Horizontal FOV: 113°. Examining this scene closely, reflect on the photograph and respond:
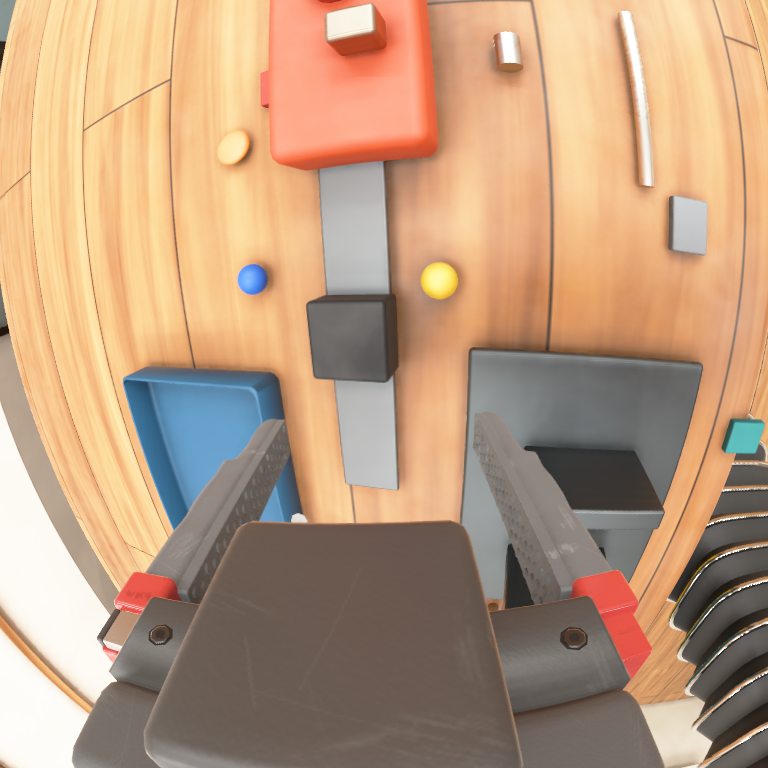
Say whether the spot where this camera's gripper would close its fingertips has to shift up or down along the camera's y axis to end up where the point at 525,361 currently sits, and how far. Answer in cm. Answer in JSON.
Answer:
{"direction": "up", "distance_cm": 3.5}

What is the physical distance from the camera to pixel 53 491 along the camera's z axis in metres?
1.860

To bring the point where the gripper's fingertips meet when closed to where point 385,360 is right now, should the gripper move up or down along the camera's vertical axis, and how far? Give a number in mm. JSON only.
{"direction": "up", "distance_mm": 35}

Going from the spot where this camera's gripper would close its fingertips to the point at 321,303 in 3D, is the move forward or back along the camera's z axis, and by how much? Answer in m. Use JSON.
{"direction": "forward", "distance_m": 0.057}

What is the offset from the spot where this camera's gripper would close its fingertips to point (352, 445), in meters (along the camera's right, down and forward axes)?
(-0.022, 0.024, 0.118)

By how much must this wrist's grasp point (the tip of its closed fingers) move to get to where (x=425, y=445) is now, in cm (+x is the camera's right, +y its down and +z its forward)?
(3.2, 2.3, 11.3)

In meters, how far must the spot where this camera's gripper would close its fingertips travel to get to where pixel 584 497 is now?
0.119

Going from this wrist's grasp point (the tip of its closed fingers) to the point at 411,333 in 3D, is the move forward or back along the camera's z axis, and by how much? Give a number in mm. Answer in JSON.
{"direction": "forward", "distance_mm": 85}

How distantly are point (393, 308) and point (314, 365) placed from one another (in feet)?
0.197

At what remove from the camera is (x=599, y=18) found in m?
0.139

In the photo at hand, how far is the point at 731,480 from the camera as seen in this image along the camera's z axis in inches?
21.28

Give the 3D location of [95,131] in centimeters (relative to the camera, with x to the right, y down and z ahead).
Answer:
(-28.7, -25.1, 25.5)

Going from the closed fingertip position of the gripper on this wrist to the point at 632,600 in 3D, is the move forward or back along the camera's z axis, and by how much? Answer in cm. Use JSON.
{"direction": "back", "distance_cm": 10.8}

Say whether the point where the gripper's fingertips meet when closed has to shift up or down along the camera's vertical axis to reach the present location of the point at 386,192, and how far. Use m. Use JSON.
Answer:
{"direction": "up", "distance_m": 0.136}

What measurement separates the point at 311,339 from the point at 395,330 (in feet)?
0.170

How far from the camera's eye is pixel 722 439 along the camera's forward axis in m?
0.212

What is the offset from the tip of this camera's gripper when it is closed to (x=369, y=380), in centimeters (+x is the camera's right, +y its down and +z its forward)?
(-0.7, -2.4, 6.6)

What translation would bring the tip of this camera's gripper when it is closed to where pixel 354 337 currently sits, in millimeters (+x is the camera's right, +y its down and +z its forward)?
(-16, -49, 59)

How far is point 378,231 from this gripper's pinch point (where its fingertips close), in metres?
0.127

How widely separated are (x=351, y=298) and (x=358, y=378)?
4.8 centimetres
